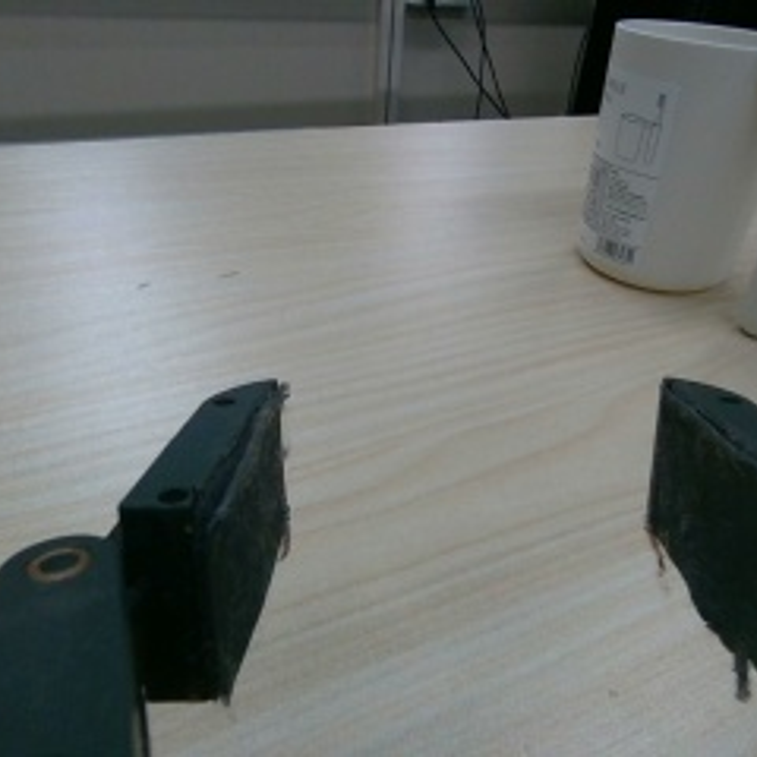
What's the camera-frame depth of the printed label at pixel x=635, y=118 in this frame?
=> 10.3 inches
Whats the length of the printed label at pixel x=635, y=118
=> 2.8 inches
